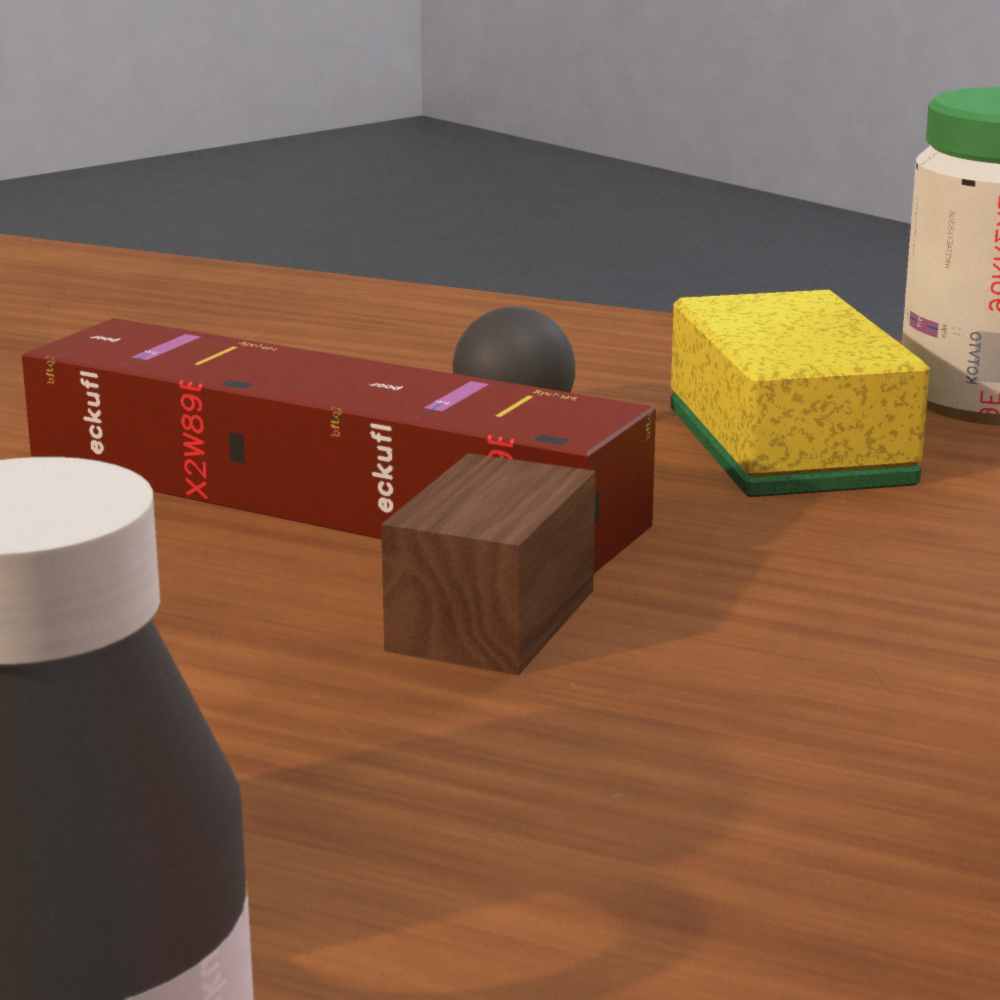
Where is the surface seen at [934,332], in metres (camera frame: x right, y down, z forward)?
(0.141, -0.054, 0.643)

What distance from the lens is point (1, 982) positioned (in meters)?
0.22

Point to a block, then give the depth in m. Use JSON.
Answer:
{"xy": [488, 562], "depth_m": 0.469}

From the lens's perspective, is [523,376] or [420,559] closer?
[420,559]

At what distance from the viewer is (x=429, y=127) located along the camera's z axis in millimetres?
4411

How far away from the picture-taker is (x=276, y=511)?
0.57m

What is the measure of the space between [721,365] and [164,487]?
0.562ft

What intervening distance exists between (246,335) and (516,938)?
0.41 m

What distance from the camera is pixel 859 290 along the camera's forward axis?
314.0 centimetres

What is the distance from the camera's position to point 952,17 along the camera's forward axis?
11.111 feet

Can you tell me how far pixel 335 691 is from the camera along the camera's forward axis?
469mm

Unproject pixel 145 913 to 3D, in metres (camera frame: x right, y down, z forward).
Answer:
(-0.040, 0.047, 0.224)

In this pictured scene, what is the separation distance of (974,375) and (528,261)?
8.855 feet

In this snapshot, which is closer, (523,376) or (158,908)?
(158,908)

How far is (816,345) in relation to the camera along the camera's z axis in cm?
59.8

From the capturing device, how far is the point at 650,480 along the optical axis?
556mm

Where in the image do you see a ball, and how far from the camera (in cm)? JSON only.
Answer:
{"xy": [516, 350], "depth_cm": 61.9}

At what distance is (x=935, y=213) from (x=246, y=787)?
12.64 inches

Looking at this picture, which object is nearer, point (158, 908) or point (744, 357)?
point (158, 908)
